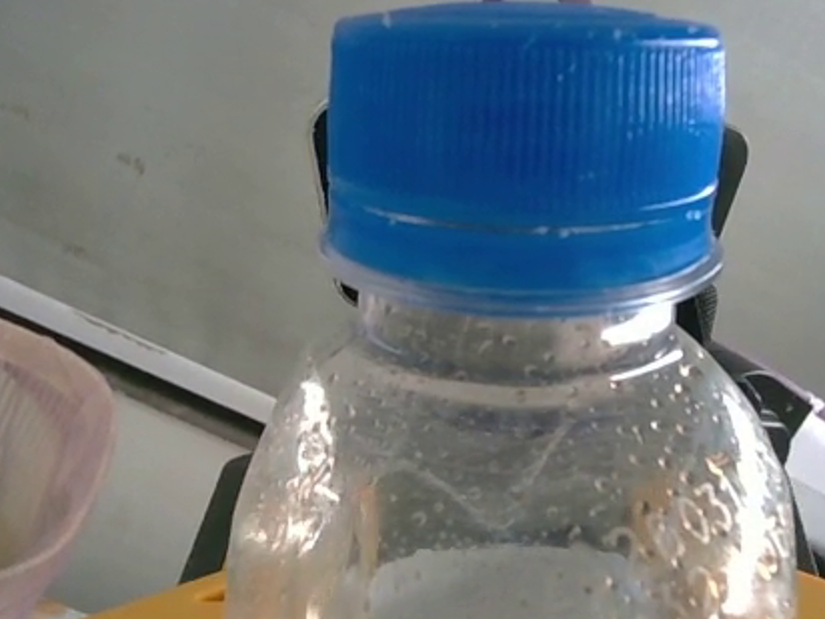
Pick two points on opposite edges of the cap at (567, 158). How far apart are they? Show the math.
Real span ≈ 3.4 cm
Endpoints: (329, 152), (718, 163)
Span in pixels = √((718 − 329)² + (163 − 152)²) = 389 px
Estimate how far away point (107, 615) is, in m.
0.073
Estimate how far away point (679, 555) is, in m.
0.061
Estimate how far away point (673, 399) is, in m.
0.068
